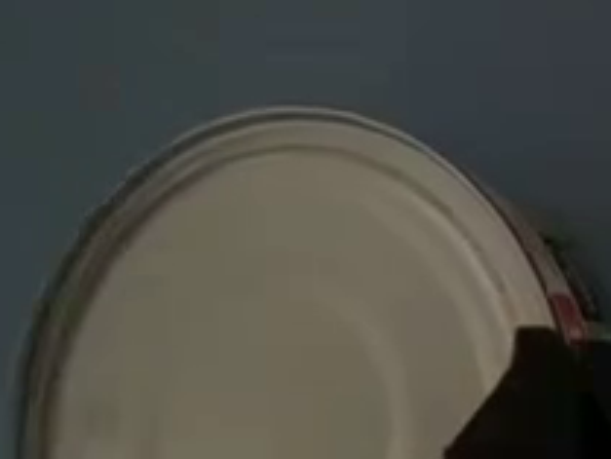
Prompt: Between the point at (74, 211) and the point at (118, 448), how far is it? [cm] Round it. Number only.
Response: 7

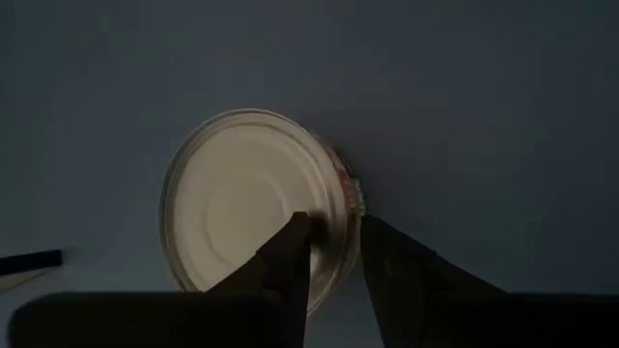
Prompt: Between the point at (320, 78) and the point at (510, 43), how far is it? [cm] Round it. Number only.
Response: 8

